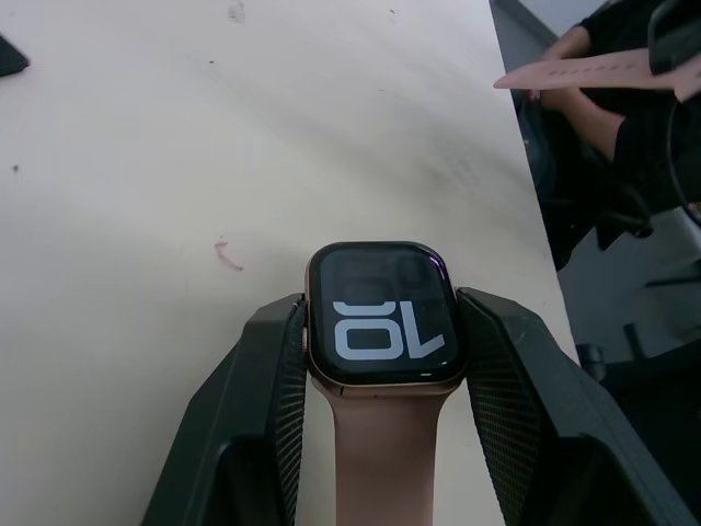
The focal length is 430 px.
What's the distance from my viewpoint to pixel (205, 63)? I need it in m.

0.172 meters

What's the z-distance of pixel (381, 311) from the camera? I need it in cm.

9.4 centimeters

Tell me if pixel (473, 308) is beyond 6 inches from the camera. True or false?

False

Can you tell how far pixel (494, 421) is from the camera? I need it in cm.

7.7 centimeters

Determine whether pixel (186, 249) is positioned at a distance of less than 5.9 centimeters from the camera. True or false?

False

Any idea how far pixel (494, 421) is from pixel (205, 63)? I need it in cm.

16.6 centimeters

